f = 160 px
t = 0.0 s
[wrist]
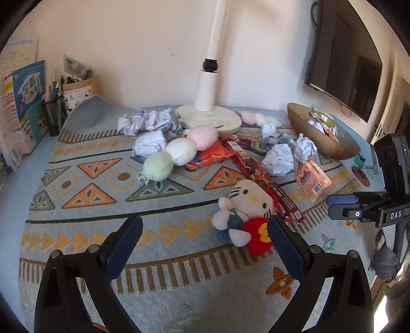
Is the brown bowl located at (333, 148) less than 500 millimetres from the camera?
Yes.
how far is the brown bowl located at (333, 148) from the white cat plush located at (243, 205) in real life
Close to 298 millimetres.
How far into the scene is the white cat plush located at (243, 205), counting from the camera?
Roughly 154 millimetres.
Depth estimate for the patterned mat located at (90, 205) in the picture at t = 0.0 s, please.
It's roughly 158 millimetres from the lens.
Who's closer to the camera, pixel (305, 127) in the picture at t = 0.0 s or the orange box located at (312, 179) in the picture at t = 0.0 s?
That's the orange box located at (312, 179) in the picture at t = 0.0 s.
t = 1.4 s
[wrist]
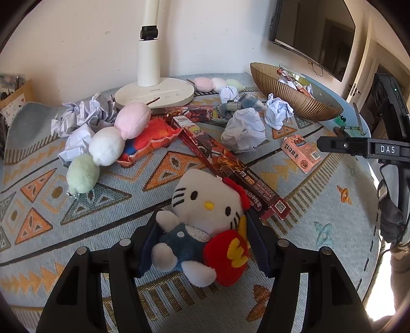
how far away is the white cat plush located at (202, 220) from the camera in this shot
Its depth is about 97 millimetres.
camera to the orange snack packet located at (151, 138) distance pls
The orange snack packet located at (151, 138) sits about 162 millimetres away.
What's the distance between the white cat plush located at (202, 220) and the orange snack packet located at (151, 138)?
Roughly 108 millimetres in a straight line.
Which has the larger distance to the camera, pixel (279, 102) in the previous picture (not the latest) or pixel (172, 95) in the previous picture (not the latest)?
Pixel (279, 102) in the previous picture (not the latest) is farther.
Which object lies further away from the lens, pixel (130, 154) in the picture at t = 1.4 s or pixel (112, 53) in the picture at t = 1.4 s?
Pixel (112, 53) in the picture at t = 1.4 s, I'd say.
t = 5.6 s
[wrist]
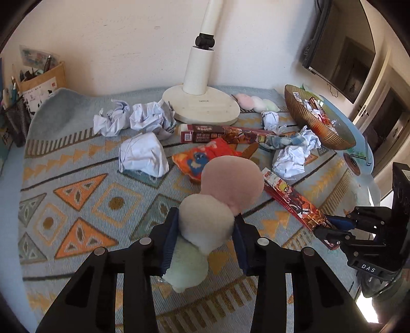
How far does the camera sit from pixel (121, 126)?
It's 188 millimetres away.
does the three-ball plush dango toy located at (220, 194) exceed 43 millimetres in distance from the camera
Yes.
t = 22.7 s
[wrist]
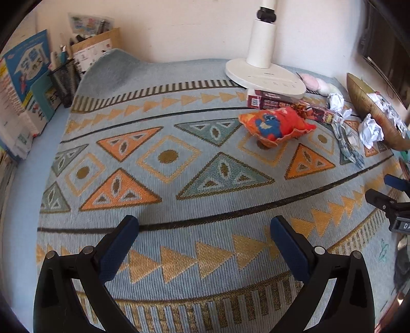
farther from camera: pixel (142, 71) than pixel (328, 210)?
Yes.
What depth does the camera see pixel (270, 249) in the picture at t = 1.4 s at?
The depth is 69 millimetres.
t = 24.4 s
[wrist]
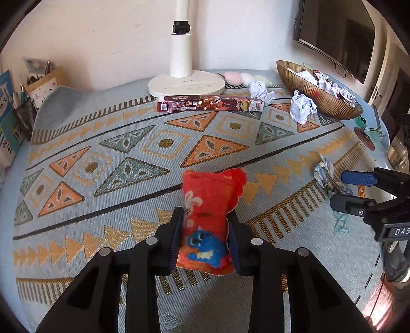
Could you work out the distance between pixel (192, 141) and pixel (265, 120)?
About 129 millimetres apart.
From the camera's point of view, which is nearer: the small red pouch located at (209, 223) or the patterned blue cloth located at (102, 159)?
The small red pouch is nearer the lens.
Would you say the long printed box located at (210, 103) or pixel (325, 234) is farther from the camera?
The long printed box located at (210, 103) is the farther one.
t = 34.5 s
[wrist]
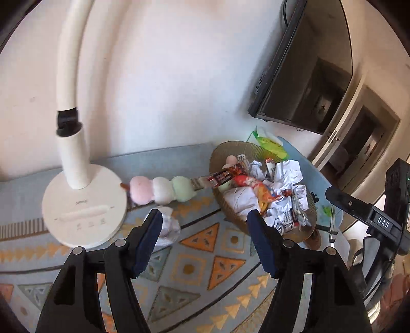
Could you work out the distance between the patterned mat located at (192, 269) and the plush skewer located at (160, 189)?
Somewhere around 135 millimetres.
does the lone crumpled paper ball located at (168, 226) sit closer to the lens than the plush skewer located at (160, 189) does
Yes.
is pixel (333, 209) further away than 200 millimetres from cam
Yes.
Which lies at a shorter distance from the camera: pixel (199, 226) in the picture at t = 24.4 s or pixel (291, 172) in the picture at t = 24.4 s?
Pixel (199, 226) in the picture at t = 24.4 s.
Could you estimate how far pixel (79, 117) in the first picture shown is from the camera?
Pixel (79, 117) in the first picture shown sits about 245 millimetres away.
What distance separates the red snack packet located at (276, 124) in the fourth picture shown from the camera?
I'd say 142 millimetres.
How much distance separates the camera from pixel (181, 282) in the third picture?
That's 87 millimetres.
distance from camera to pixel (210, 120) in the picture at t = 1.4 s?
Depth: 233 millimetres.
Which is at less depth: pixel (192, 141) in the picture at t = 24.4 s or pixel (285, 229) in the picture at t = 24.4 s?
Pixel (285, 229) in the picture at t = 24.4 s is nearer the lens.
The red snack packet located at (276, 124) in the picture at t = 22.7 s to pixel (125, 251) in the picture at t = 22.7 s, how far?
They're about 169 millimetres apart.
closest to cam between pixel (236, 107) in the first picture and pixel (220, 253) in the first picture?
Pixel (220, 253) in the first picture is closer.
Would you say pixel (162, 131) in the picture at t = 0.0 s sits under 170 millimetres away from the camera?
No.
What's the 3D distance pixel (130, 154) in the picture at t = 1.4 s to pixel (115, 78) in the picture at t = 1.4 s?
I'd say 270 millimetres.
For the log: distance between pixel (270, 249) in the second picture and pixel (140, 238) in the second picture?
That's roughly 71 millimetres.
